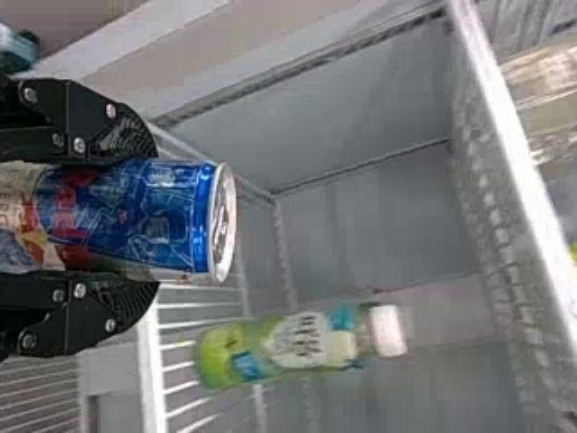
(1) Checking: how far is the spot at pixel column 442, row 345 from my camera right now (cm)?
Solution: From where the picture was taken, the spot at pixel column 442, row 345 is about 53.3 centimeters away.
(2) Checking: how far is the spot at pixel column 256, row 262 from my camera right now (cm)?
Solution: From where the picture was taken, the spot at pixel column 256, row 262 is about 56.5 centimeters away.
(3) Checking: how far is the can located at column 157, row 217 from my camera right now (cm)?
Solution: From where the picture was taken, the can located at column 157, row 217 is about 14.7 centimeters away.
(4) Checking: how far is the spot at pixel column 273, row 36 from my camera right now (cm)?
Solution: From where the picture was taken, the spot at pixel column 273, row 36 is about 30.3 centimeters away.
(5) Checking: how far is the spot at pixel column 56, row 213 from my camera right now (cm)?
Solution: From where the picture was taken, the spot at pixel column 56, row 213 is about 14.8 centimeters away.
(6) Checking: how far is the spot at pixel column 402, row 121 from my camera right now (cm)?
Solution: From where the picture was taken, the spot at pixel column 402, row 121 is about 48.6 centimeters away.
